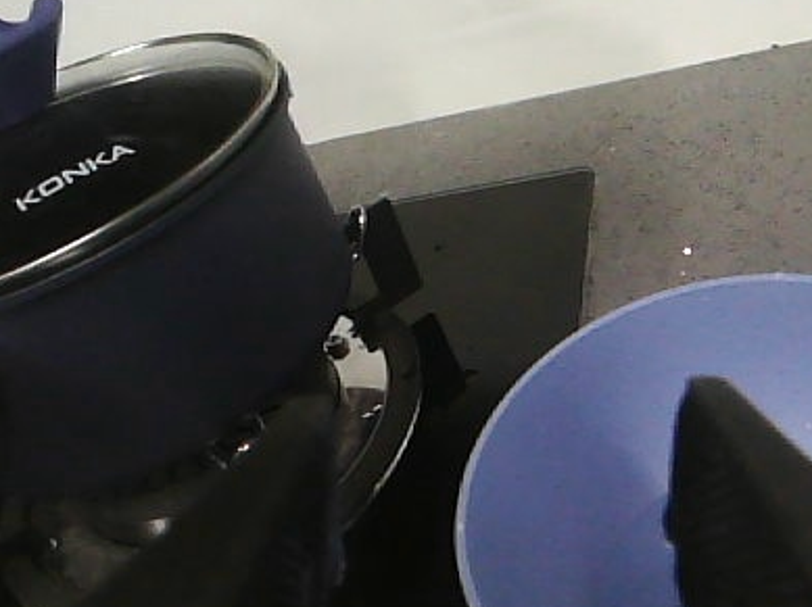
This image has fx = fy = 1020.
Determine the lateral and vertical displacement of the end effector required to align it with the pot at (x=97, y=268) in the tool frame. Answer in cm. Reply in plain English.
To center the pot at (x=97, y=268) on the tool axis, the gripper moves 11.5 cm left and 5.5 cm down.
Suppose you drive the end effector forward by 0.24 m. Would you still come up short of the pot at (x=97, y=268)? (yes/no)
no
